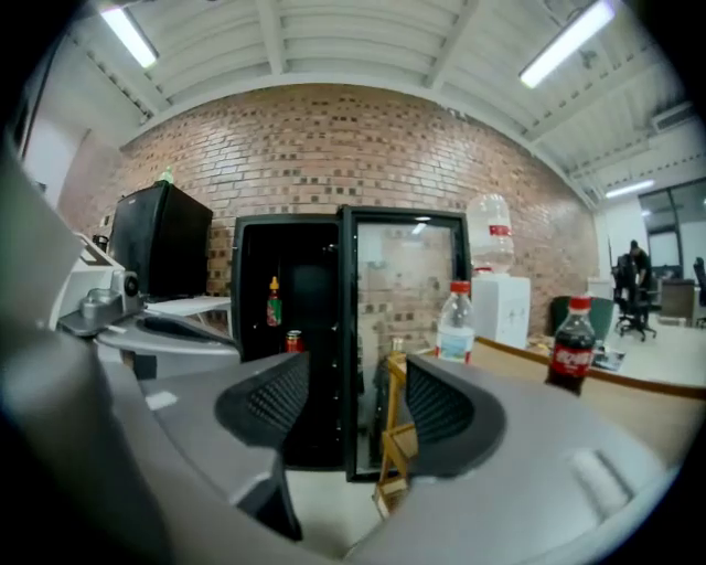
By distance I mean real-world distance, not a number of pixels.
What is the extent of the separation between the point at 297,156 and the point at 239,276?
835 millimetres

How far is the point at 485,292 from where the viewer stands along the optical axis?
2.206 feet

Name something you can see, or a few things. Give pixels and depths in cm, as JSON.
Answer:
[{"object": "small red sauce bottle", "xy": [274, 305], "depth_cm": 55.5}, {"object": "red can", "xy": [293, 342], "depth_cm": 53.9}]

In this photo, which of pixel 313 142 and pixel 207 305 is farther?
pixel 313 142

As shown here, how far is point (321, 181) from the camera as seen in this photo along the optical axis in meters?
0.872

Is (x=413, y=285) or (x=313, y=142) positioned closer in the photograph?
(x=413, y=285)

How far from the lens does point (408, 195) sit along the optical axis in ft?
3.053

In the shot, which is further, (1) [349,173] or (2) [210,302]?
(1) [349,173]

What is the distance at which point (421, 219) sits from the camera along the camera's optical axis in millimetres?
455

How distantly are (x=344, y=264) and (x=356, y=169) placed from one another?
2.518 feet

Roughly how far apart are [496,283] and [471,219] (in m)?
0.417

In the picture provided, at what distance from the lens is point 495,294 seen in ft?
2.012

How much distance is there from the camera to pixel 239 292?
1.510ft

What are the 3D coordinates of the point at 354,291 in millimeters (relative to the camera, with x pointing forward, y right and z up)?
(440, 1, -42)

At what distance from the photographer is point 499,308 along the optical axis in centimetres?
59.6

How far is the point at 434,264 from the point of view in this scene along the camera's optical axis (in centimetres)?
47.3

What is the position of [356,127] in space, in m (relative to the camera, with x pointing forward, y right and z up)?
(0.903, 0.018, 1.008)

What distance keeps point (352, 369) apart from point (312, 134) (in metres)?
1.292
